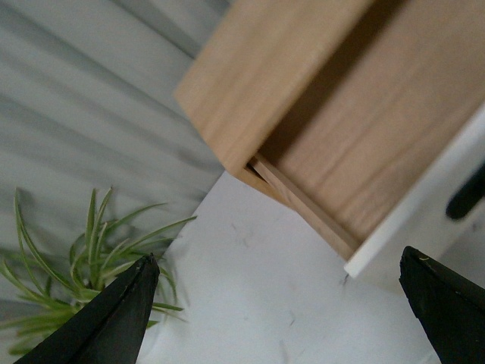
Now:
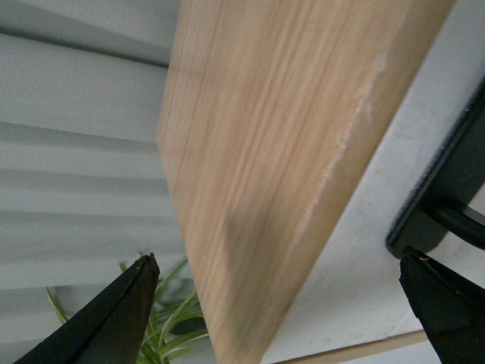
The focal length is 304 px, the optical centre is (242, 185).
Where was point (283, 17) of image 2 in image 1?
[295, 35]
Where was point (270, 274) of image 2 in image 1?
[269, 120]
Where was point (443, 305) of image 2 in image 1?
on the gripper
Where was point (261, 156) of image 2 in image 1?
[273, 82]
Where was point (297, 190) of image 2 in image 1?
[289, 88]
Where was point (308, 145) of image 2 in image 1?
[297, 74]
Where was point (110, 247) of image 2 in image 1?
[89, 174]
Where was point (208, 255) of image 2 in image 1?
[224, 134]
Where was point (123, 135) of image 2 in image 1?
[143, 88]
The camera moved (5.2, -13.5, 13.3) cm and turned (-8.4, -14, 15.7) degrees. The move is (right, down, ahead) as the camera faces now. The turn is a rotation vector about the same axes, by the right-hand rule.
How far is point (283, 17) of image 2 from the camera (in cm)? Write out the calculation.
In image 1: (295, 35)
Lens distortion: small
With the camera's turn undone = (295, 35) rotated by (8.4, 14, -15.7) degrees = (327, -58)
Shift in y = -58 - 17 = -75 px
Pixels from centre = -58 - 185 = -243 px
Depth = (focal length · move down - pixels from centre · move ahead) / shift = (304 · (-13.5) - (-243) · 13.3) / (-75) = (-4104 - (-3231.9)) / (-75) = -872.1 / (-75) = 11.6 cm
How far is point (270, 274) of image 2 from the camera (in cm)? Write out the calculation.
In image 1: (269, 120)
Lens distortion: small
With the camera's turn undone = (269, 120) rotated by (8.4, 14, -15.7) degrees = (322, 51)
Shift in y = 51 - 274 = -223 px
Pixels from centre = 51 - 185 = -134 px
Depth = (focal length · move down - pixels from centre · move ahead) / shift = (304 · (-13.5) - (-134) · 13.3) / (-223) = (-4104 - (-1782.2)) / (-223) = -2321.8 / (-223) = 10.4 cm
